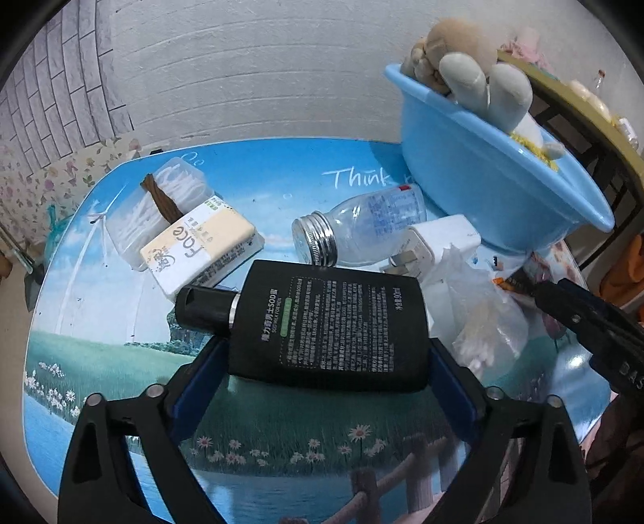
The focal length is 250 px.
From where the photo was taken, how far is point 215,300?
0.344 feet

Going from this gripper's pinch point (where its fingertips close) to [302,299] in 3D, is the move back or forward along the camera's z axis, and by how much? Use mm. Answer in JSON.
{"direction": "back", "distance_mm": 23}

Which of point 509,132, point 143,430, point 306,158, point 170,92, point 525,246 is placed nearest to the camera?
point 143,430

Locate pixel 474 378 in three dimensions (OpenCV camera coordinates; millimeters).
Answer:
(55, 40, 71)

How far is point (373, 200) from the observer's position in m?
0.130

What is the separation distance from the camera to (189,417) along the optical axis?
6.4 cm

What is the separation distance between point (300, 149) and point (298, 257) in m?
0.133

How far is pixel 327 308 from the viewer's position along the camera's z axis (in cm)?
10.6

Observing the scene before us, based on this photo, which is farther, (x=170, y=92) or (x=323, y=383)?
(x=170, y=92)

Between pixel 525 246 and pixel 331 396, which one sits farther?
pixel 525 246

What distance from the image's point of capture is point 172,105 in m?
0.458

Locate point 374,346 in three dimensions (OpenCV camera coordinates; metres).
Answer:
(0.021, 0.032, 0.098)

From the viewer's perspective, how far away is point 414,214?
137mm

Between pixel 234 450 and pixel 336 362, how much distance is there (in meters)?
0.067

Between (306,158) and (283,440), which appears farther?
(306,158)

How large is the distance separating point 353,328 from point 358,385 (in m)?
0.024

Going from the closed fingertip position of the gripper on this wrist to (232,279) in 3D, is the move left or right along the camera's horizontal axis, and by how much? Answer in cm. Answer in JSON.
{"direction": "left", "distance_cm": 5.3}

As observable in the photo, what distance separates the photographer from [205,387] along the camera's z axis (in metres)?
0.079

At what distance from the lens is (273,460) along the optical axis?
87mm

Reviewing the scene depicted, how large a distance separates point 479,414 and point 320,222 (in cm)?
11.1

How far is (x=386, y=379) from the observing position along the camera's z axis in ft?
0.302

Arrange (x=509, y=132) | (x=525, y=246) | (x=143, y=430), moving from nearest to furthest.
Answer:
(x=143, y=430), (x=509, y=132), (x=525, y=246)

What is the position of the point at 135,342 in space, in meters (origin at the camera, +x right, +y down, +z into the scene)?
(-0.109, 0.042, 0.108)

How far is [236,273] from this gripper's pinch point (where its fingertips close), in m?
0.061

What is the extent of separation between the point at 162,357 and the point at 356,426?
10.7 centimetres

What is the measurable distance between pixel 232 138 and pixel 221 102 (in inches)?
4.73

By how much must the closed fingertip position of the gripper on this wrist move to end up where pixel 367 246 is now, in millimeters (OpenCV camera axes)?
(25, -48, 5)
